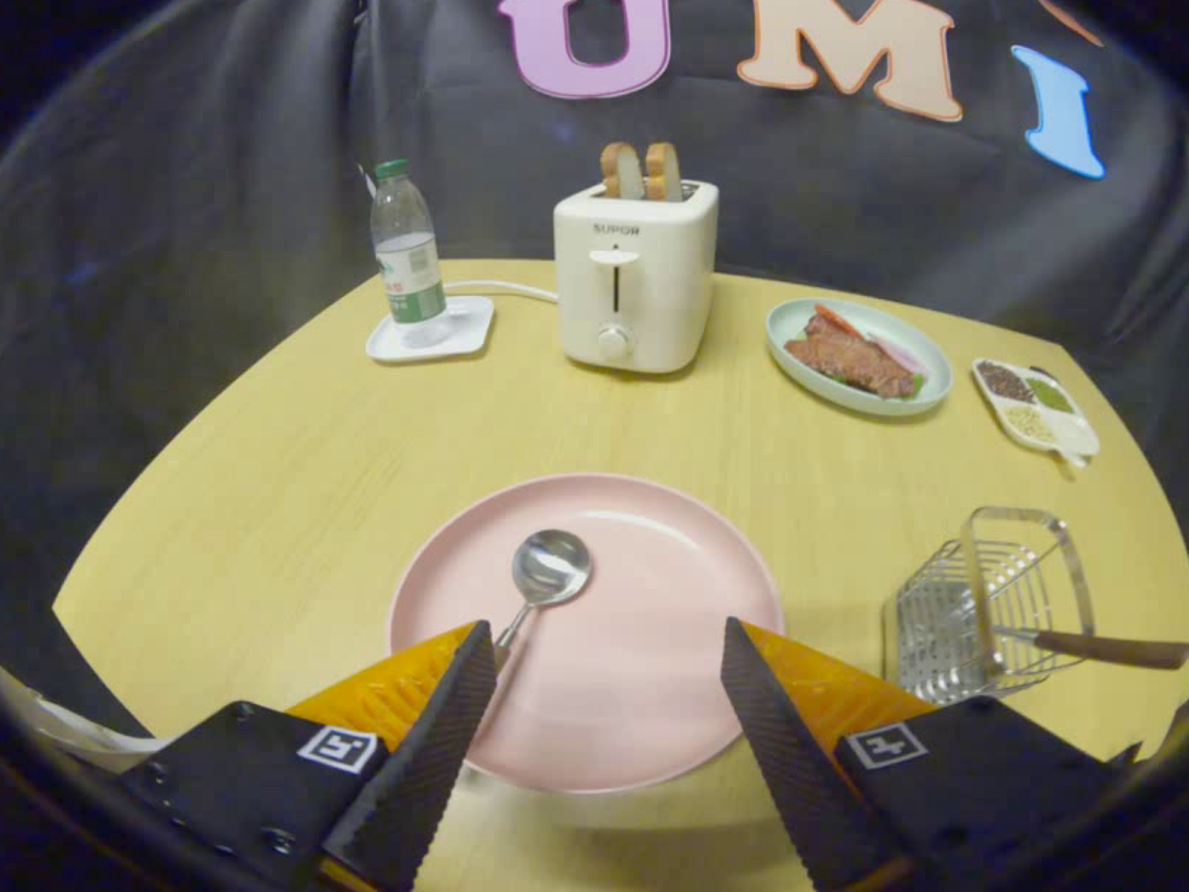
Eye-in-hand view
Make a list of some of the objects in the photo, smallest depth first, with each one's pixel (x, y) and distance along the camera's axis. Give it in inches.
1. pink plate: [612, 687]; 8.6 in
2. metal spoon: [550, 567]; 10.5 in
3. white toaster: [634, 277]; 14.3 in
4. bread slice: [663, 182]; 14.6 in
5. bread slice: [619, 163]; 14.8 in
6. plastic bottle: [402, 233]; 15.4 in
7. cooked meat: [828, 350]; 16.4 in
8. white divided sauce dish: [787, 321]; 19.4 in

